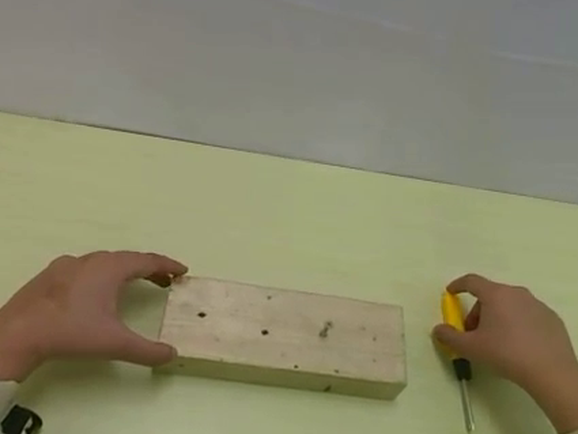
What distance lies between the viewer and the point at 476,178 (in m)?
0.731

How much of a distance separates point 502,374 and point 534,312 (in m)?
0.060

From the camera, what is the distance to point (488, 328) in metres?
0.543

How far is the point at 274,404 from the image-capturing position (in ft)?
1.738

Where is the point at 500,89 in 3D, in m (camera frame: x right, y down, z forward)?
(0.210, -0.140, 0.629)

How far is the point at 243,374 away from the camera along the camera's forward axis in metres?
0.532

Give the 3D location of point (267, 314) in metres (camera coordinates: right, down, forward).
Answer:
(-0.017, 0.088, 0.549)

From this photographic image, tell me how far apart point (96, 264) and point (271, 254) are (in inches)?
6.56

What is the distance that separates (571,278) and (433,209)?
0.158 meters

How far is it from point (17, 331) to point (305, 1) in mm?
366

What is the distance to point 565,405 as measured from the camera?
46.9cm

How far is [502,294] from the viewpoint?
0.542m

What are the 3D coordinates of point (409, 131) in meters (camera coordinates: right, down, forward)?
(0.127, -0.099, 0.671)

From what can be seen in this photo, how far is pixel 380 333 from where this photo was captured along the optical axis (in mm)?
556

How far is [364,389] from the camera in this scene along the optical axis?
1.780ft

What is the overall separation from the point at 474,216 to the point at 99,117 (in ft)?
1.358

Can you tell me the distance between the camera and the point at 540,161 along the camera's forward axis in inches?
27.89
